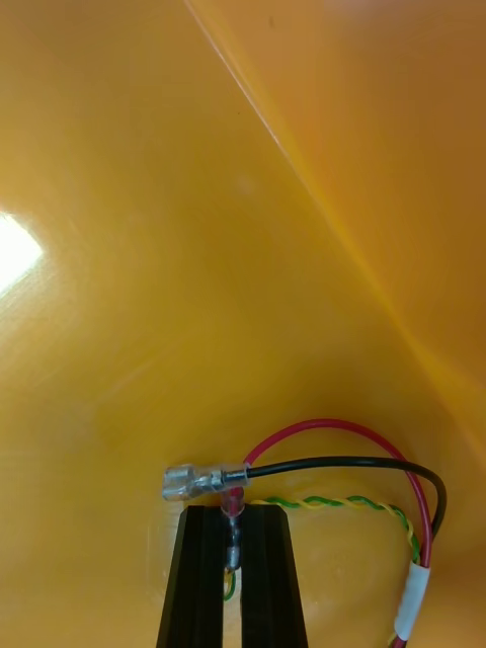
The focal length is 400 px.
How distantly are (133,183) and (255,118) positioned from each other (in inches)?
1.07

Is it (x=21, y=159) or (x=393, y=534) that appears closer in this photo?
(x=21, y=159)

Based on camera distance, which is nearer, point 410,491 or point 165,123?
point 165,123

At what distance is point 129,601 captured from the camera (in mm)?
111

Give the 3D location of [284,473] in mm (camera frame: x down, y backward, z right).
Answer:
(37, -99, 12)

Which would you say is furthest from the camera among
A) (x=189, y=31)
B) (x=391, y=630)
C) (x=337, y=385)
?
(x=391, y=630)

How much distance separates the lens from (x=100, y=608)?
4.40 inches

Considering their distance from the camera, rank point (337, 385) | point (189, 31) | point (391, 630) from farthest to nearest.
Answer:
point (391, 630) → point (337, 385) → point (189, 31)

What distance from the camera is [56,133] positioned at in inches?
3.03

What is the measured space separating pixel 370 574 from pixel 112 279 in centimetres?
10.4

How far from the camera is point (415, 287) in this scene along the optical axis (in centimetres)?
8.6

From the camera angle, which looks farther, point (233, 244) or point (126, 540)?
point (126, 540)

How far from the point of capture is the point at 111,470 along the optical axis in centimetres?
9.9

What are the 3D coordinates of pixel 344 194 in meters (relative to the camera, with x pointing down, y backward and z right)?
(-0.026, -0.080, 0.022)

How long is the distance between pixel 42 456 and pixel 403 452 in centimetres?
8.9

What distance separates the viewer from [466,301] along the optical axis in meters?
0.085

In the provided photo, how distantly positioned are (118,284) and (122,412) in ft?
0.101

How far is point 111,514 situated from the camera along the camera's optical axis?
0.103 metres

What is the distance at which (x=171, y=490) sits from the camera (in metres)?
0.099

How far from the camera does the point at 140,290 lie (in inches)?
3.39

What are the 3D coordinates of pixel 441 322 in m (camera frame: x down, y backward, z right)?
(0.000, -0.087, 0.046)

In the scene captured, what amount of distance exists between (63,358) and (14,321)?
0.043 feet

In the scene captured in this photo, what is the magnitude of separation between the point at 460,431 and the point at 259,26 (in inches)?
3.85
